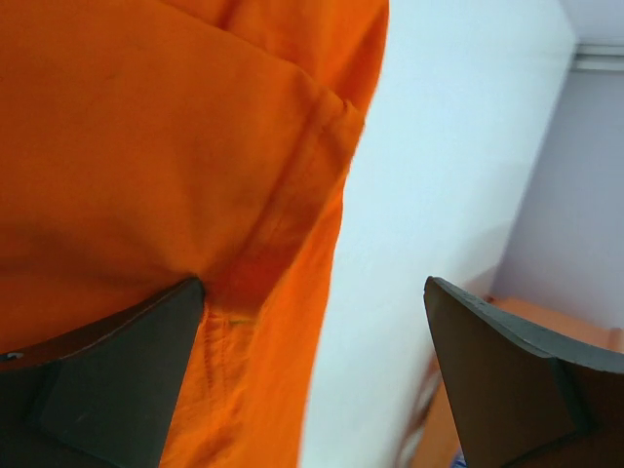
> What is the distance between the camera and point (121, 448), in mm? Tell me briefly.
Close to 90 millimeters.
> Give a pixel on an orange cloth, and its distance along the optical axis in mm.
(146, 146), 111 millimeters
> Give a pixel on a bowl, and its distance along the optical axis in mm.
I'd need a view that shows the bowl, and this one doesn't.
